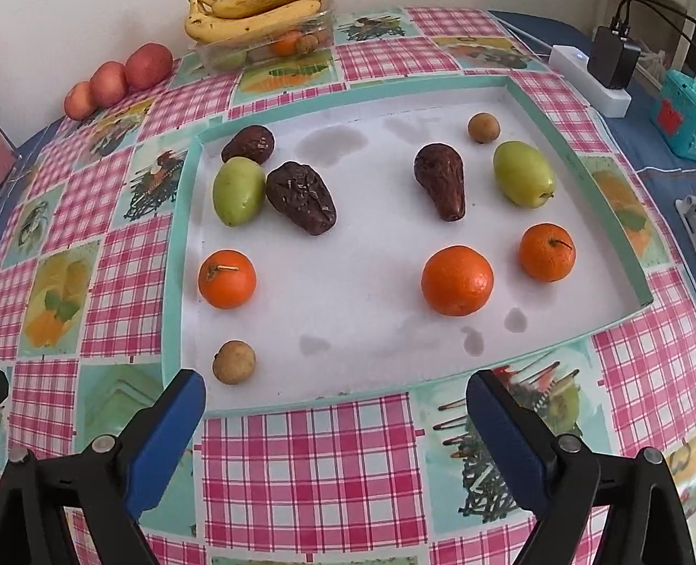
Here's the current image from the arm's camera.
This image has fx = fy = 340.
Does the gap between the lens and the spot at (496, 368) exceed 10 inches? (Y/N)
N
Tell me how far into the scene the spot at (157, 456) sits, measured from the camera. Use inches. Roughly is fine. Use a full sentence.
The estimated depth of the spot at (157, 456) from the camera is 3 inches.
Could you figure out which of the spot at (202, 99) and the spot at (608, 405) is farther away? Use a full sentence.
As for the spot at (202, 99) and the spot at (608, 405), the farther away is the spot at (202, 99).
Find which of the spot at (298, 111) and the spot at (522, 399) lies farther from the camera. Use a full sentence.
Out of the spot at (298, 111) and the spot at (522, 399), the one further from the camera is the spot at (298, 111).
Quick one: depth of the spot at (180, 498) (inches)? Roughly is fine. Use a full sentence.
The z-distance from the camera to the spot at (180, 498) is 6 inches.
